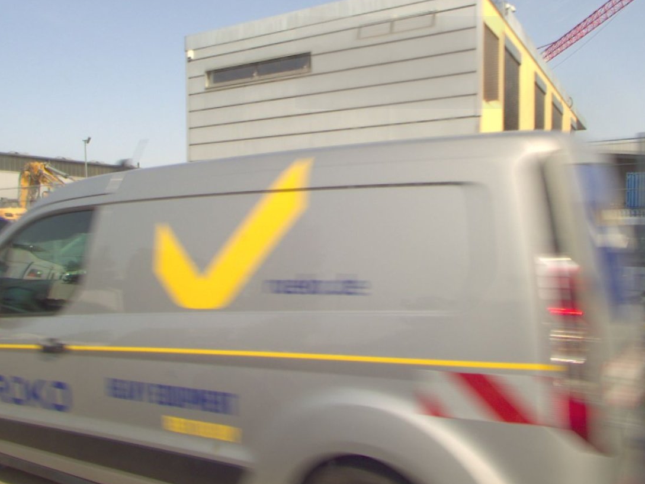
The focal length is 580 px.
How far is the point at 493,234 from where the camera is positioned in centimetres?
186

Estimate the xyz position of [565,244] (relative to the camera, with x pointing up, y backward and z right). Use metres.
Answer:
(-0.01, -1.78, 0.73)

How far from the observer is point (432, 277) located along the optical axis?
1977 millimetres

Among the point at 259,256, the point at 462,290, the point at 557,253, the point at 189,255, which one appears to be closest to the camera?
the point at 557,253

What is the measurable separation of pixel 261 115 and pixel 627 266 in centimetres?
1715

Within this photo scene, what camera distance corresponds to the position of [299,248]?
7.27ft

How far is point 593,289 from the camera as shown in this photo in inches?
71.0

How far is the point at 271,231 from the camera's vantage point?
229 cm

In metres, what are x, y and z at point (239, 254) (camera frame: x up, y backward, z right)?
(-0.05, -2.34, -0.34)

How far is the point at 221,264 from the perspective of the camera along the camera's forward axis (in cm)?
235

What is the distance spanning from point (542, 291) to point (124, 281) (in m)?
1.79

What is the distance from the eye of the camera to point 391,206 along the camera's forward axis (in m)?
2.05

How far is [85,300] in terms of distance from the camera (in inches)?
109

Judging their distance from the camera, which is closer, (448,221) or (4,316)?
(448,221)

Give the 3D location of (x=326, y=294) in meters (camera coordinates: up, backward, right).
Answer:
(-0.18, -2.10, 0.01)

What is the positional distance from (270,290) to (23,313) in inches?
69.7

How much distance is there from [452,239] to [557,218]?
0.33 metres

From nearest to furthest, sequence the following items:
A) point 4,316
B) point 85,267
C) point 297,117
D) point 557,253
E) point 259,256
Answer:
point 557,253, point 259,256, point 85,267, point 4,316, point 297,117

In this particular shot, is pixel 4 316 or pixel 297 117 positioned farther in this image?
pixel 297 117

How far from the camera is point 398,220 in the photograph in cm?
204

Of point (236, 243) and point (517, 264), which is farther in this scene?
point (236, 243)

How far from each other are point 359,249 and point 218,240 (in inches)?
25.3

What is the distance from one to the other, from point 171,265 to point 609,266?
66.5 inches
